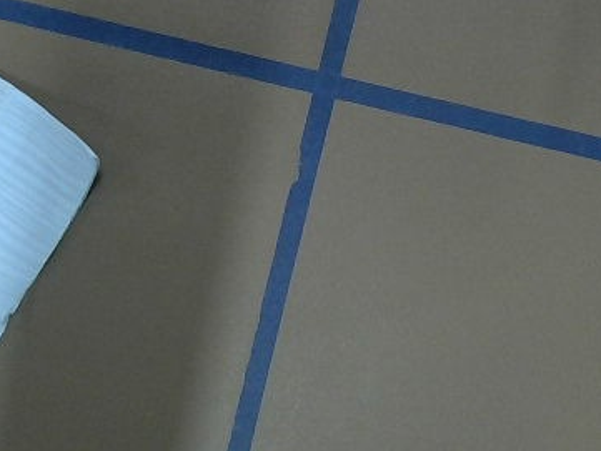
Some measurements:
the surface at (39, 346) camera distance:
35.5 centimeters.
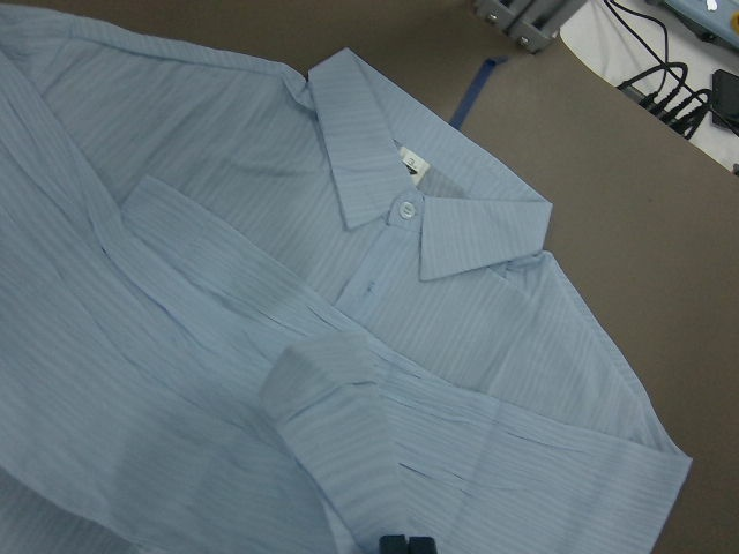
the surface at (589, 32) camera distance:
62.3 centimeters.
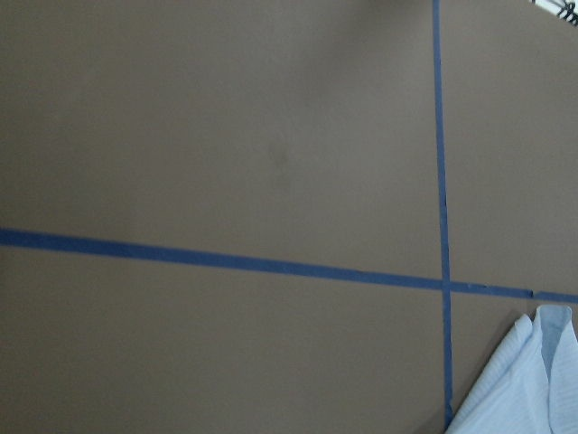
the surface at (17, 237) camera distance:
23.9 centimeters.
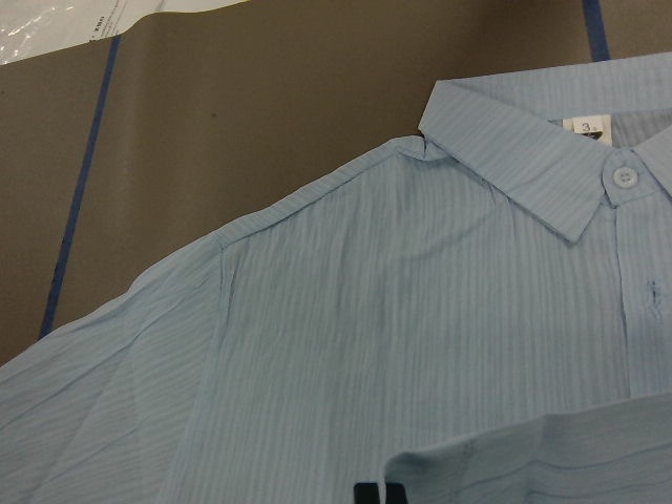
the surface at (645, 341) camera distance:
24.0 centimeters.
